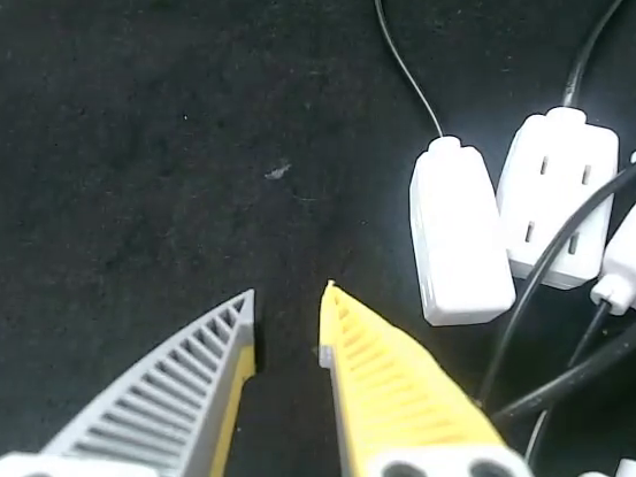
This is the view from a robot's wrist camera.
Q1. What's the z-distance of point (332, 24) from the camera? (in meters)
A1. 0.190 m

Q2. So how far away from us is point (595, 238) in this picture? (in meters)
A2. 0.148 m

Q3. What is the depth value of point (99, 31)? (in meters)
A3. 0.193 m

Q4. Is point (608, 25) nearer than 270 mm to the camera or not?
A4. Yes

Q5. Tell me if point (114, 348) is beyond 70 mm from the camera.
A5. Yes

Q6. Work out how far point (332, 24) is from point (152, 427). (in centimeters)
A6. 15.5 cm

